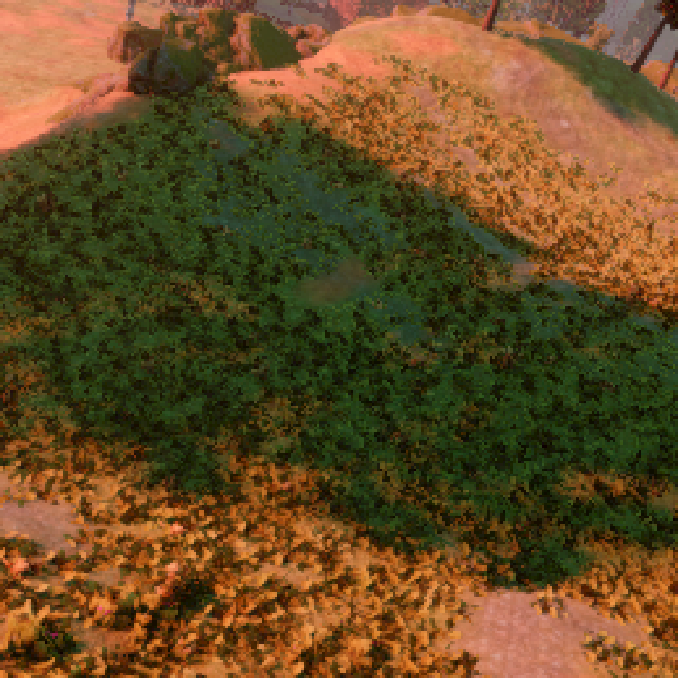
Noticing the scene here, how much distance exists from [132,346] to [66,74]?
97.9 ft

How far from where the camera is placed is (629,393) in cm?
2161

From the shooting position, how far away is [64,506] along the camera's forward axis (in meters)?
17.5

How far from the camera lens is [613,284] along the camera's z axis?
2826 centimetres

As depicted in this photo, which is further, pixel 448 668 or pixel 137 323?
pixel 137 323

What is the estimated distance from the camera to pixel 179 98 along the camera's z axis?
105ft

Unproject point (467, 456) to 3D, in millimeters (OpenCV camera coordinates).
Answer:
(3151, 2758, 19756)

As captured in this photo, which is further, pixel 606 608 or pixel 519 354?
pixel 519 354

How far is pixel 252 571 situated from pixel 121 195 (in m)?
16.3

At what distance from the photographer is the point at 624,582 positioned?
54.0 feet

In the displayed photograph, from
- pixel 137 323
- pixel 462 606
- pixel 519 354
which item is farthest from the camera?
pixel 137 323

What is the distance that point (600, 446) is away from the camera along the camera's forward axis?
793 inches

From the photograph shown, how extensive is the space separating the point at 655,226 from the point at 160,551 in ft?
86.8

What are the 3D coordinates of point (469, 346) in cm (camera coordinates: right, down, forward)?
(383, 18, 2348)

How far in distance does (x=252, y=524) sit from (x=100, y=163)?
1709 centimetres

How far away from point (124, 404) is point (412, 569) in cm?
860

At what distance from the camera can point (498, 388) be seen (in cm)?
2190

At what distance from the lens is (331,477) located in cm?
1916

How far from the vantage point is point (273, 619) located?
1452 centimetres

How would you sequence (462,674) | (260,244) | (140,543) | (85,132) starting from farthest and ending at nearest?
1. (85,132)
2. (260,244)
3. (140,543)
4. (462,674)

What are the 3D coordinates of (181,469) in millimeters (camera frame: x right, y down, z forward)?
(-3196, 2767, 19023)

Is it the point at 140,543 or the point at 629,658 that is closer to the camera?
the point at 629,658

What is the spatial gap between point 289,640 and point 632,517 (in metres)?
8.55
